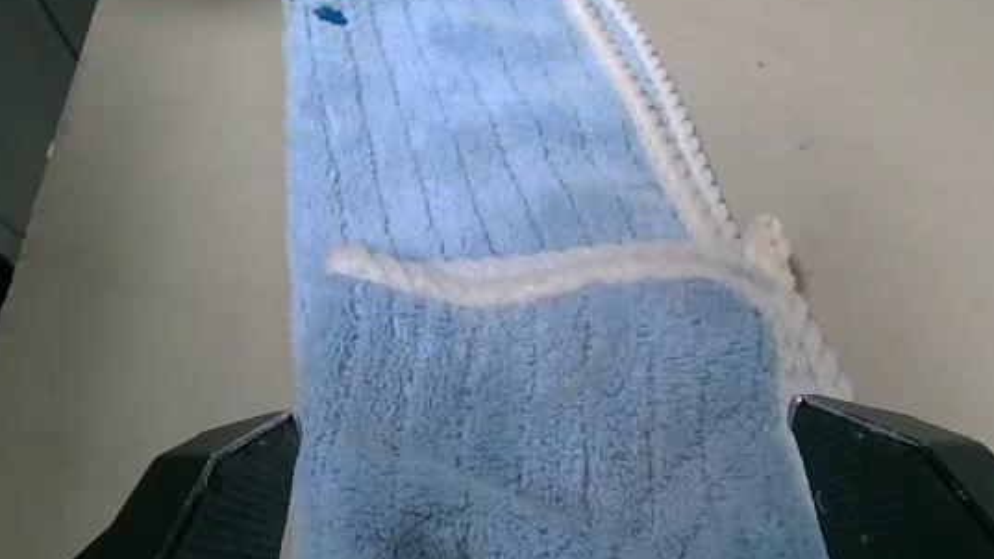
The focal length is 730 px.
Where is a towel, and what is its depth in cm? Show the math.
Pixel: (528, 426)
Opposite edges: (298, 391), (849, 383)
Apparent size = √((849 − 298)² + (391 − 383)²) = 551 px
True size ≈ 11.4 cm
Distance = focal length × true size ÷ apparent size = 730 × 11.4 ÷ 551 = 15.1 cm
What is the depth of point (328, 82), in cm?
22.7
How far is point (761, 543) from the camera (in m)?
0.116
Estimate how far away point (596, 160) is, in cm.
20.2
